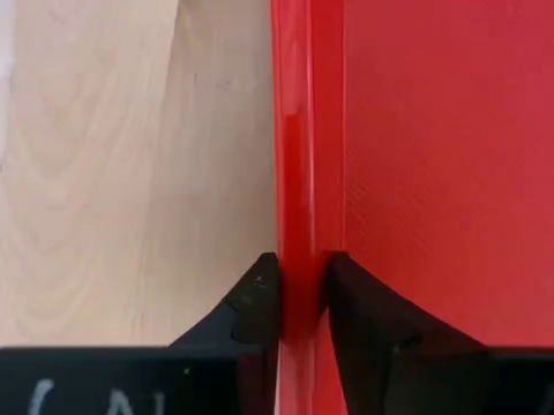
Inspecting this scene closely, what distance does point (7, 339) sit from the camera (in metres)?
0.117

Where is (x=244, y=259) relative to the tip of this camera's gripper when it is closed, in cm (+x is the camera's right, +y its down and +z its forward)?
(-1.8, -0.4, 0.4)

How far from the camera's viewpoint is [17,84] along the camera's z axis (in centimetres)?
10.7

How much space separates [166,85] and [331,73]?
0.155 ft

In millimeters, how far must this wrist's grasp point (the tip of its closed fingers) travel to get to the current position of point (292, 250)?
14

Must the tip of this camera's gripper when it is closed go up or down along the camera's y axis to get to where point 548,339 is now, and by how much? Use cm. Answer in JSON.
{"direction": "down", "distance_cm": 2.1}

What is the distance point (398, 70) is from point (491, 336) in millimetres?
85

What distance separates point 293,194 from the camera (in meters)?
0.099

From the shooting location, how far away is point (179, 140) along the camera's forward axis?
109mm

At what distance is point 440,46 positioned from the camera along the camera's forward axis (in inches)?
4.09

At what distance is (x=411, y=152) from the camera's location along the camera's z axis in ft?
0.353

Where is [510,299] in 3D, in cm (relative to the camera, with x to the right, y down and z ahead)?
(7.1, 2.8, 11.4)

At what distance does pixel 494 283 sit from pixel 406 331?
67 mm

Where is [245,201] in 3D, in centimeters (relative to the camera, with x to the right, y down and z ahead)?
(-1.0, -0.2, 11.2)

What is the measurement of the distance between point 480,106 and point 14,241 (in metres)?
0.144

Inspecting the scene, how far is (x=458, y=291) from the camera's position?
113 millimetres

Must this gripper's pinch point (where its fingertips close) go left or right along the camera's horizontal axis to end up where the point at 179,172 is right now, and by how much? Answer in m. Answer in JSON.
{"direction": "left", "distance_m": 0.037}

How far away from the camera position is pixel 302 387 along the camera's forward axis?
3.95 inches

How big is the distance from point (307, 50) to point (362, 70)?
1.8cm

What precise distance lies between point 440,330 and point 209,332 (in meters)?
0.039

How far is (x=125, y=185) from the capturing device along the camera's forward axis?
111mm

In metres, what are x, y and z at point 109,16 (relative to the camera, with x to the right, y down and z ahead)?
(-0.048, -0.054, 0.105)
